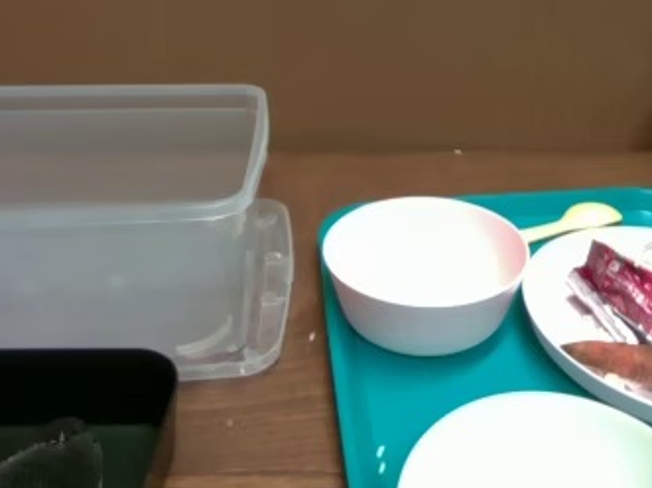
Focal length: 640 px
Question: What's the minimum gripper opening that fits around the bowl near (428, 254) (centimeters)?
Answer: Somewhere near 10.9 centimeters.

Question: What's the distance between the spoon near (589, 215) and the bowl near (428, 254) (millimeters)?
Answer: My estimate is 149 millimeters.

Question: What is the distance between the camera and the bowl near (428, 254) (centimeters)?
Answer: It's roughly 40.8 centimeters from the lens.

